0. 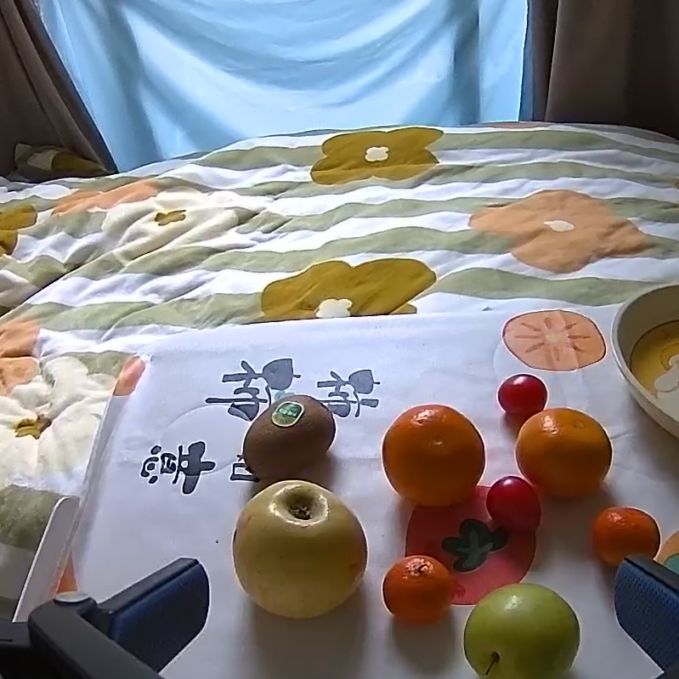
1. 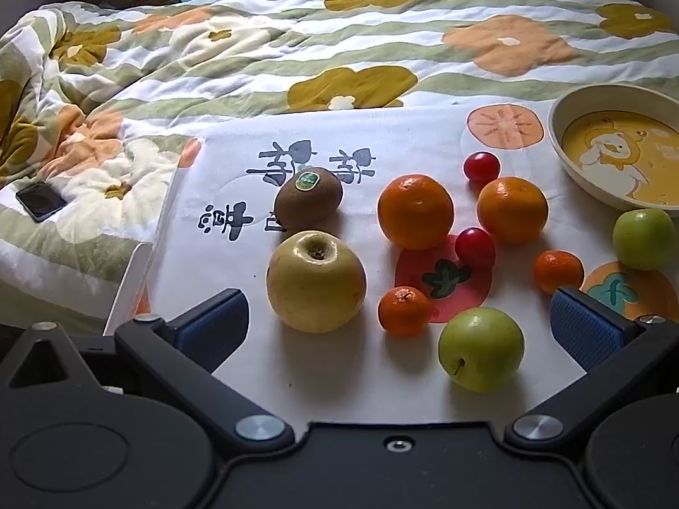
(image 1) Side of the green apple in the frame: right.
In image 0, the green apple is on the right.
